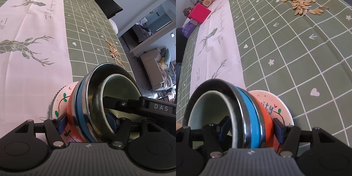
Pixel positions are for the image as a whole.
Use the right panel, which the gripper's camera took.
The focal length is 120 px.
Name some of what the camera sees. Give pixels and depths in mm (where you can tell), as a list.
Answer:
- orange bowl (264, 113)
- blue band (250, 111)
- pink painted plate (280, 104): 173 mm
- red box (199, 12): 601 mm
- pale green bowl (209, 105): 132 mm
- green checked cloth (317, 56): 188 mm

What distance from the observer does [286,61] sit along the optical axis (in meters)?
0.221

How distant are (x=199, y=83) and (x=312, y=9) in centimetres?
42.6

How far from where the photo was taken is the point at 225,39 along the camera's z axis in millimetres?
373

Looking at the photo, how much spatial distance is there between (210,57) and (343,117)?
43.7 centimetres

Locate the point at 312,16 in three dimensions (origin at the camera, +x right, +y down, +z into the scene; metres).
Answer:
(0.109, -0.154, 0.211)

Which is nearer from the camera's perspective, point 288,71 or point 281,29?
point 288,71

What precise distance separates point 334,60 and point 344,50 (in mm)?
30

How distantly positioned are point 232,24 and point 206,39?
194 millimetres

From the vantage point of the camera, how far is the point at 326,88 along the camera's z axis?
168mm

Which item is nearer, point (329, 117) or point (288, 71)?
point (329, 117)

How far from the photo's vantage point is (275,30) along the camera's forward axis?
25.9 cm

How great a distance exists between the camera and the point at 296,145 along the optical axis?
0.219 feet

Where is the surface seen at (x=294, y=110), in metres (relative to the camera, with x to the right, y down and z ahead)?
(0.050, 0.035, 0.187)

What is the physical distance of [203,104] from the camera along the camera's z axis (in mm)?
127

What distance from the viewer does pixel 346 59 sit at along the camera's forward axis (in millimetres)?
157

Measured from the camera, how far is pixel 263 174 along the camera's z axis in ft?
0.138

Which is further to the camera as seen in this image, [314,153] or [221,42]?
[221,42]
